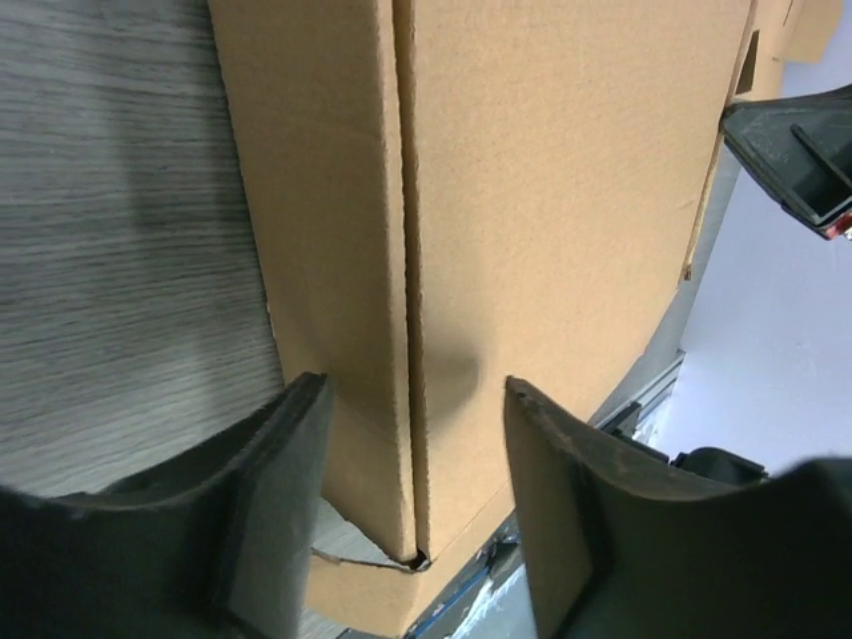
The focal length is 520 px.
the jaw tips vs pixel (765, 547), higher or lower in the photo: higher
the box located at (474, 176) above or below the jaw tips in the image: above
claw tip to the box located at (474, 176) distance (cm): 6
